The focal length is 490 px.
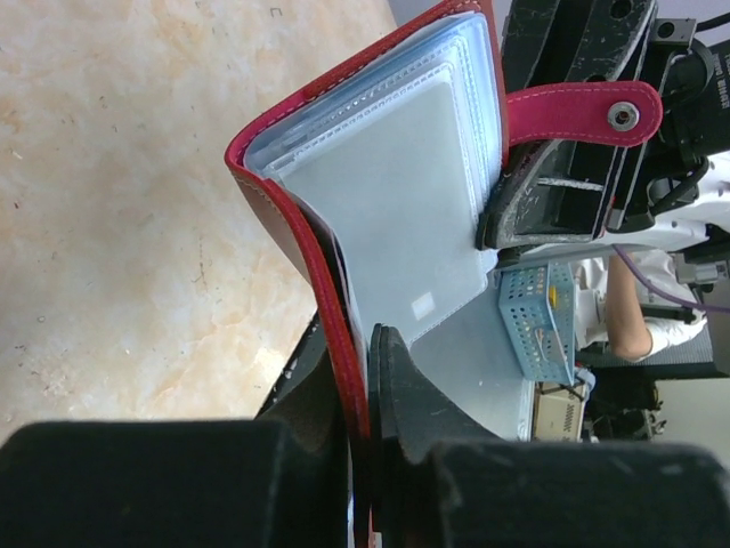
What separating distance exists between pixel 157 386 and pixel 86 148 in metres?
0.124

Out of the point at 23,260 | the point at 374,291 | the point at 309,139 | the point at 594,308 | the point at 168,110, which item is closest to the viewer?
the point at 309,139

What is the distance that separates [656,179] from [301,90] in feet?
0.922

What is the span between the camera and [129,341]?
0.245m

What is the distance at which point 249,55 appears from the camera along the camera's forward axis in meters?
0.359

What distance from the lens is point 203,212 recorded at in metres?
0.300

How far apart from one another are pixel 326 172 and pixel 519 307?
0.747 meters

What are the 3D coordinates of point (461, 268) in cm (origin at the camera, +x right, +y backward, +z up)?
(3.4, -17.2, 0.2)

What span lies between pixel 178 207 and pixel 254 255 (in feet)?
0.215

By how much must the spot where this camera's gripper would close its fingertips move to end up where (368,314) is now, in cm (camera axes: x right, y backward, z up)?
(0.0, -0.7, 0.7)

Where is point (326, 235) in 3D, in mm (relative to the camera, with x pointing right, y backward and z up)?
(-8, -100, 8)

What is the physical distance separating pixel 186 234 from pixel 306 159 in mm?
192

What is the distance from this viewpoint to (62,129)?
0.755 feet

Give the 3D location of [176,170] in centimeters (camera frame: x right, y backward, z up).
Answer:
(-11.0, -28.6, 6.0)

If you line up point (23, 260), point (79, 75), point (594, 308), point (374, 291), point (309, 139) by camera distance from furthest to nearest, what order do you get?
1. point (594, 308)
2. point (79, 75)
3. point (23, 260)
4. point (374, 291)
5. point (309, 139)

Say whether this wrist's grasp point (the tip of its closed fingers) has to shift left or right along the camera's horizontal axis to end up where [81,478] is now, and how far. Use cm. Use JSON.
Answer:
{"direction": "left", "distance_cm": 1.9}

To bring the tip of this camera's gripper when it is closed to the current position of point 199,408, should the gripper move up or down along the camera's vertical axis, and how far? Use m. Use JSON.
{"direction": "down", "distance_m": 0.056}

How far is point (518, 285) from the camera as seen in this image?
0.835 metres

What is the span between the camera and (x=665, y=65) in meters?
0.206

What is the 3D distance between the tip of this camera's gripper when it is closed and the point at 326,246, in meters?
0.057

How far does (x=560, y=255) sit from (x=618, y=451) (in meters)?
0.842

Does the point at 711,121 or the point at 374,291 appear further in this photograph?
the point at 711,121

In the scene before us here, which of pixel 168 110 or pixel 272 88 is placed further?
pixel 272 88

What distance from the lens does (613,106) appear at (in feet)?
0.491

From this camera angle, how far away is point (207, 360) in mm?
286

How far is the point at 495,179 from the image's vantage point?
0.542ft

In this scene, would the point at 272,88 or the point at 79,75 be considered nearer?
the point at 79,75
